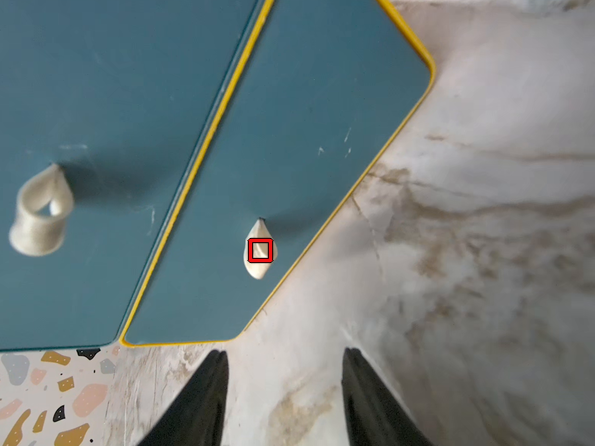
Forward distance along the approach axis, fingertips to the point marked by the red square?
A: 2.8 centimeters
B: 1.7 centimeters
A
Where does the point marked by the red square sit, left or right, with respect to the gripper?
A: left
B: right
A
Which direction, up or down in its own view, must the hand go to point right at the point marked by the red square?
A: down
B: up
B
